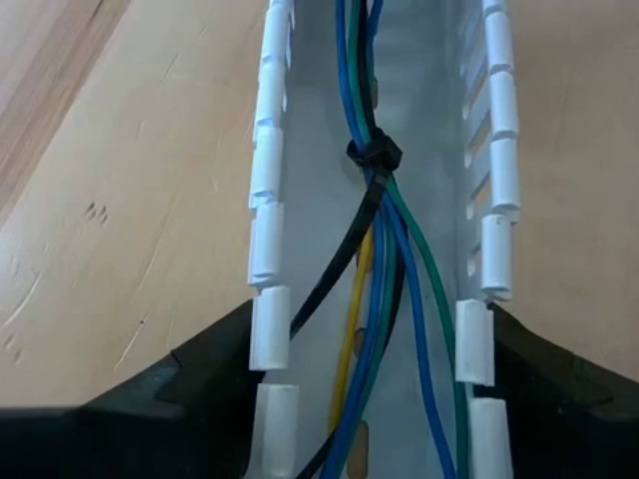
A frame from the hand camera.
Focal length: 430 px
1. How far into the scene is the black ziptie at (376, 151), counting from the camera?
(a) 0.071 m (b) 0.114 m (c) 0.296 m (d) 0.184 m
b
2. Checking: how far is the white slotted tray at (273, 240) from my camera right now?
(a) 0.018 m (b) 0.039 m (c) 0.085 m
c
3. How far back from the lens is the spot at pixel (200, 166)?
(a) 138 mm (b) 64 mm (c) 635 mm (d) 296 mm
a
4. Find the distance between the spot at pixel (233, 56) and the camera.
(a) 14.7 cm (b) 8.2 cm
a
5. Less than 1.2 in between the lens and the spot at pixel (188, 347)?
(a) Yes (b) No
b
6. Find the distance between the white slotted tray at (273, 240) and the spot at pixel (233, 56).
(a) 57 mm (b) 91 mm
b
